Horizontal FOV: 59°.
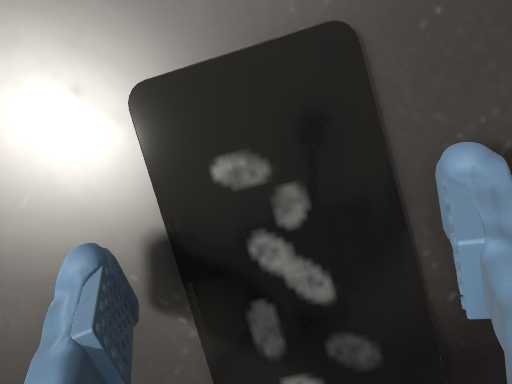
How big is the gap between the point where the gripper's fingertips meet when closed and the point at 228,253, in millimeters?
23

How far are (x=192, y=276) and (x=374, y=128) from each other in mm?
77

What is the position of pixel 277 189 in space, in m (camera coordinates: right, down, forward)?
(0.007, -0.001, 0.146)

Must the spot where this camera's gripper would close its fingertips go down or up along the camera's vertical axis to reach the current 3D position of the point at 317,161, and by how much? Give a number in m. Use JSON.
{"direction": "up", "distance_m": 0.023}

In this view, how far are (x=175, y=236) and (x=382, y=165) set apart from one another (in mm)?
72

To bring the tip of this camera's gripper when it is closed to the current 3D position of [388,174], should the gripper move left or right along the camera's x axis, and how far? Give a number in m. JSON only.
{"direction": "right", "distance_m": 0.036}

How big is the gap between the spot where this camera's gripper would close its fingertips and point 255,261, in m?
0.019

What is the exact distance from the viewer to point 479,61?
0.452ft

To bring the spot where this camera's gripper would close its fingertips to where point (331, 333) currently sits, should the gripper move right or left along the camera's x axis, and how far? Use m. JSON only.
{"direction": "right", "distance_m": 0.020}

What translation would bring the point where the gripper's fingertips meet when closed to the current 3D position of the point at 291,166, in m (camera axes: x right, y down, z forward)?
(0.006, -0.021, 0.010)

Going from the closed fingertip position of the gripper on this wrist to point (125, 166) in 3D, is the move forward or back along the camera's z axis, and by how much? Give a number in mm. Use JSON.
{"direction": "forward", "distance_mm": 20}

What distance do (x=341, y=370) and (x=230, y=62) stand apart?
10.8 cm

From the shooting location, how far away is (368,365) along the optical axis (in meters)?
0.150

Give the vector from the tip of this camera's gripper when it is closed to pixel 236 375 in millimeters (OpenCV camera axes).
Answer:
(-12, 50, 21)

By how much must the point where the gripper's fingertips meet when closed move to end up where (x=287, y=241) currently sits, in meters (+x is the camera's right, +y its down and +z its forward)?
(0.005, 0.003, 0.012)

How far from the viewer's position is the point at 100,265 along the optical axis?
0.128m

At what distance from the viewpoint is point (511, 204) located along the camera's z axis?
0.322ft

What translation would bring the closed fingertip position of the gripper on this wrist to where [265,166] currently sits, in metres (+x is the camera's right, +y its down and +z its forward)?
(-0.002, -0.022, 0.011)

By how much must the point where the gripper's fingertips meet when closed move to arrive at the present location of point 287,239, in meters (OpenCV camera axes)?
(0.005, 0.002, 0.013)

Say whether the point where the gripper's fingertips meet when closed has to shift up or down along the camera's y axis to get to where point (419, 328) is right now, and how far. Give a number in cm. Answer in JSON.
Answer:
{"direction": "down", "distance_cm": 3.1}
